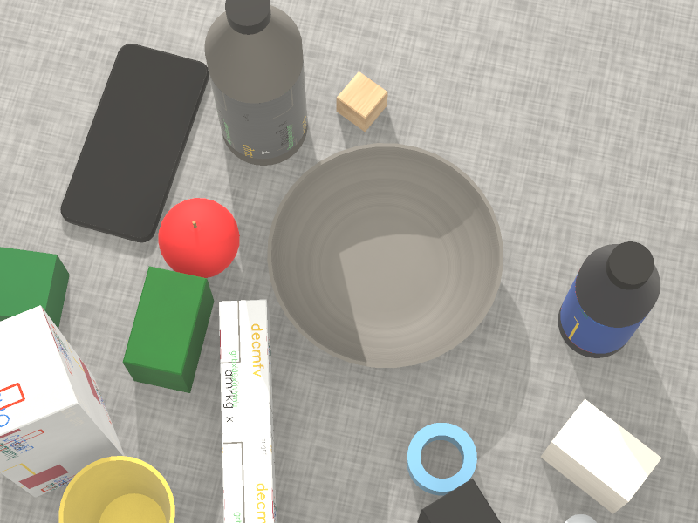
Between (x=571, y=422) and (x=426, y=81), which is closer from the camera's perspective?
(x=571, y=422)

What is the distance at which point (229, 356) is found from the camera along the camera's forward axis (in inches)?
42.05

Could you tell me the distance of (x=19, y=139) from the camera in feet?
3.831

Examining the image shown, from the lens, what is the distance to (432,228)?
44.90 inches

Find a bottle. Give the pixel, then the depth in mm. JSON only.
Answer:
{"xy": [257, 81], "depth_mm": 1018}

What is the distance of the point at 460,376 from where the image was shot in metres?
1.110

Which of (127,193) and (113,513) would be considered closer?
(113,513)

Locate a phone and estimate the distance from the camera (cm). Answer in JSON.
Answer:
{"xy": [135, 143], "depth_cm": 115.8}

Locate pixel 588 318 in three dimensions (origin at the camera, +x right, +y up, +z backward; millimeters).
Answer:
(169, -40, -1034)

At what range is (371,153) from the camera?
3.703 feet

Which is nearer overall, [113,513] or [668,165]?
[113,513]

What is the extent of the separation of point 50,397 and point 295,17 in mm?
436

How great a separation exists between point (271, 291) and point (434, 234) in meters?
0.133

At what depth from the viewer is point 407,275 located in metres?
1.130

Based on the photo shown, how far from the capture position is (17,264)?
1.083m

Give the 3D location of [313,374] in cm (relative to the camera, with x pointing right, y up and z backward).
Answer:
(-2.7, -8.5, -111.1)

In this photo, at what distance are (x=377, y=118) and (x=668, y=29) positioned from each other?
0.250 m

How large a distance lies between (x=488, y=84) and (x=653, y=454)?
0.332 m

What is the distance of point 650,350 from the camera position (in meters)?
1.116
